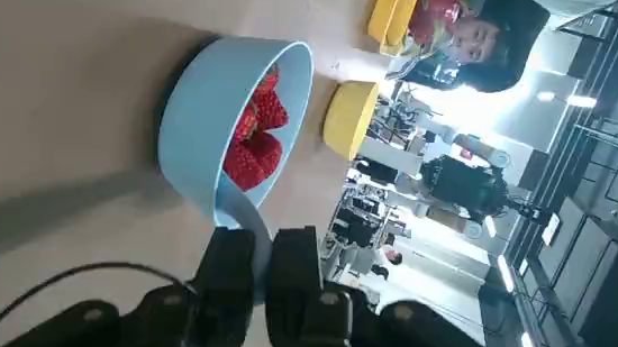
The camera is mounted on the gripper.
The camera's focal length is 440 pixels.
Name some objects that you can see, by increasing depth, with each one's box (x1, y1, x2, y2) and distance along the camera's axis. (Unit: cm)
1. red strawberry: [224, 143, 267, 191], 25.2 cm
2. red strawberry: [233, 103, 257, 143], 25.3 cm
3. red strawberry: [254, 64, 280, 94], 26.8 cm
4. red strawberry: [246, 131, 282, 177], 27.5 cm
5. red strawberry: [252, 90, 288, 130], 28.0 cm
6. yellow cup: [322, 81, 379, 161], 57.2 cm

